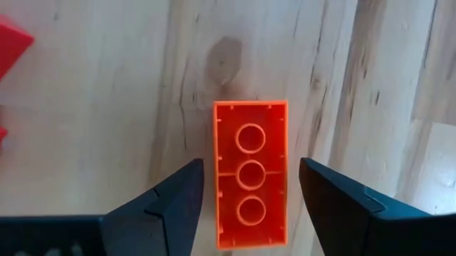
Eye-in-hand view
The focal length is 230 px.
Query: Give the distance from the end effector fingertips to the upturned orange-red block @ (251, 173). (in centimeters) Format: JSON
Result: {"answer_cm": 0.8}
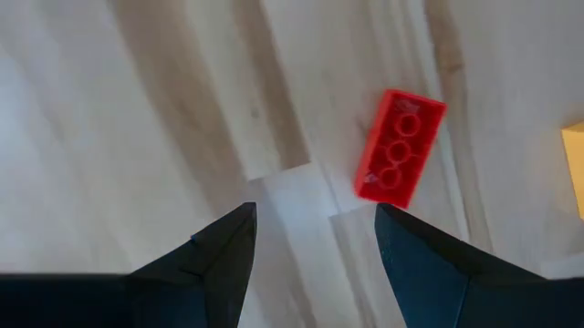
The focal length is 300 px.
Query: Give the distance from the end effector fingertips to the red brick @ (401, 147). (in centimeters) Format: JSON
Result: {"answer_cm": 8.4}
